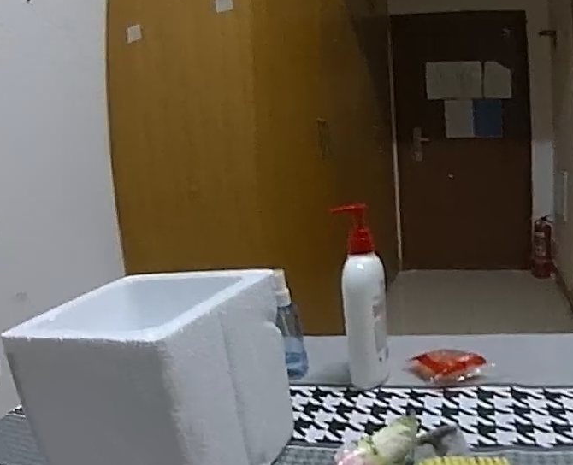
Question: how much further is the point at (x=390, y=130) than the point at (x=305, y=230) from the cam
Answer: 1.86 metres

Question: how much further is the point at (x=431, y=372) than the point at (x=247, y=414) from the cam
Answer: 0.15 metres

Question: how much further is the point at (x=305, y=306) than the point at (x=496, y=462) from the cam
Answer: 1.76 metres

